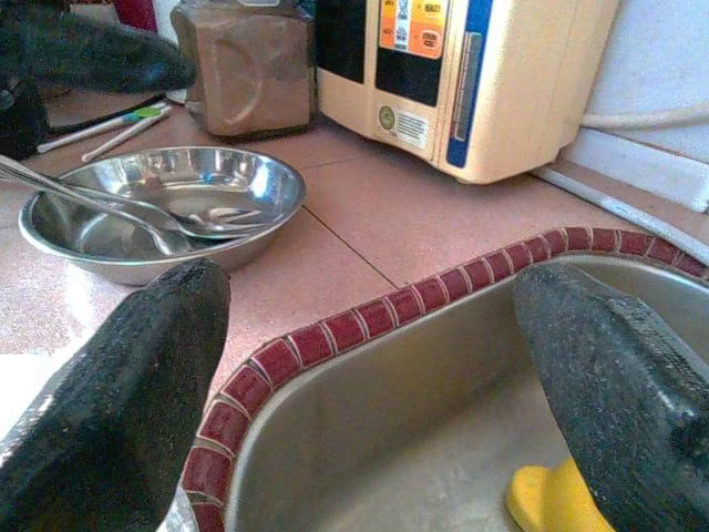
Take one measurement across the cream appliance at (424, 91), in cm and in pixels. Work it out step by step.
Actual size: about 24.2 cm
Edge pixels: (319, 91), (589, 91)
Size in pixels = 589 - 319 = 270 px
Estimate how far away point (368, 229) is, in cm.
30.6
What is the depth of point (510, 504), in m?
0.302
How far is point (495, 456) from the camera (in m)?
0.329
